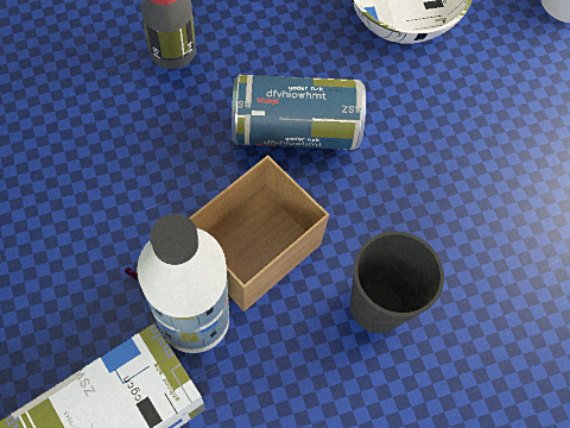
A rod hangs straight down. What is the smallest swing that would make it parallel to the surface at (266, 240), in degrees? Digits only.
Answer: 90
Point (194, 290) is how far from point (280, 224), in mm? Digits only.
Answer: 198
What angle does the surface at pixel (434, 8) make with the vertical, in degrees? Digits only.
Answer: 90
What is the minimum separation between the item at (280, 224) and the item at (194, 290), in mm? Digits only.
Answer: 5
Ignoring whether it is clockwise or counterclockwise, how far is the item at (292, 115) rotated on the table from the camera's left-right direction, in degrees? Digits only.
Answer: 2
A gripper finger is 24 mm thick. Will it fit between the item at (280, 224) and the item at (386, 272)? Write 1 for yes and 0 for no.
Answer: 1
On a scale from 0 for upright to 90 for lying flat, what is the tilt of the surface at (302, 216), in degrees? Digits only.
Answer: 0
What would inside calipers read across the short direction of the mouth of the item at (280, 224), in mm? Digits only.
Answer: 72
